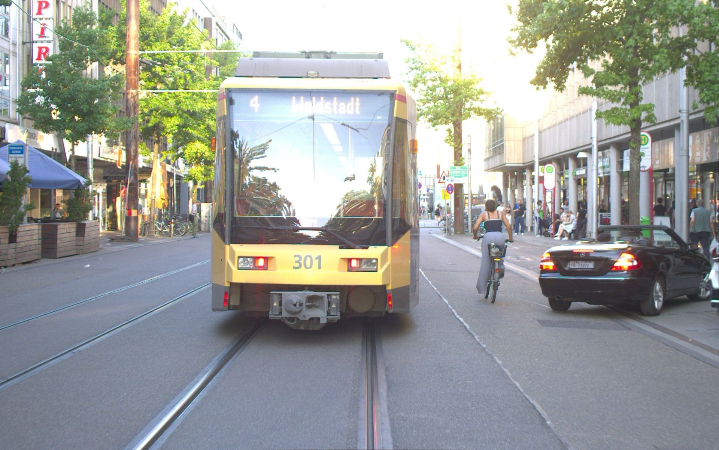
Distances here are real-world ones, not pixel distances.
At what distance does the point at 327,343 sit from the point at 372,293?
31.2 inches

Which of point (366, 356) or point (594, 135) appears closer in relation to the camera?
point (366, 356)

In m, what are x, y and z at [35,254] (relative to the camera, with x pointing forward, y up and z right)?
(32.44, -0.85, -8.14)

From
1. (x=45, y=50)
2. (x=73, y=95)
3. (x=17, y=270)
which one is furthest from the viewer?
(x=45, y=50)

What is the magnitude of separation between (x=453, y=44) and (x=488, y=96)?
3.70 m

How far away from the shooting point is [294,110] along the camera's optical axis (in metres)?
14.4

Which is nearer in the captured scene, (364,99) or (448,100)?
(364,99)

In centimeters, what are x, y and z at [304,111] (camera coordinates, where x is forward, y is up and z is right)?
(1444, 121, -60)

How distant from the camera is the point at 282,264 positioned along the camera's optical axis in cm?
1371

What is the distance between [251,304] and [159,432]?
6.13 metres

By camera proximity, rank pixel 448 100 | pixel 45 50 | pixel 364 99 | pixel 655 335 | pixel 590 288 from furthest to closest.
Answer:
pixel 448 100
pixel 45 50
pixel 590 288
pixel 655 335
pixel 364 99

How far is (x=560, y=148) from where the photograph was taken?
63340 millimetres

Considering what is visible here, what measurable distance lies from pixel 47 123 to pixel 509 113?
3402cm

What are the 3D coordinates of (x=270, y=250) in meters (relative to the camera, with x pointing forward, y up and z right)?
(13.82, -0.32, -0.94)

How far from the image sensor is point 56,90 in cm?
4275

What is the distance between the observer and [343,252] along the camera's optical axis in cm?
1382

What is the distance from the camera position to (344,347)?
549 inches

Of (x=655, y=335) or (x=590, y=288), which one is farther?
(x=590, y=288)

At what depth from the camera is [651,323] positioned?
728 inches

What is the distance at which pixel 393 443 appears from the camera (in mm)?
8427

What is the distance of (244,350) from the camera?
1345cm

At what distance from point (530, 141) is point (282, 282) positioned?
202 feet

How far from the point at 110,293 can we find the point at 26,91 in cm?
3036
